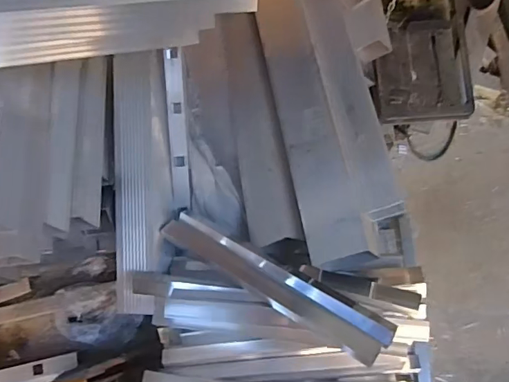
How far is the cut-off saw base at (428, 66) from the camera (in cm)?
129.4
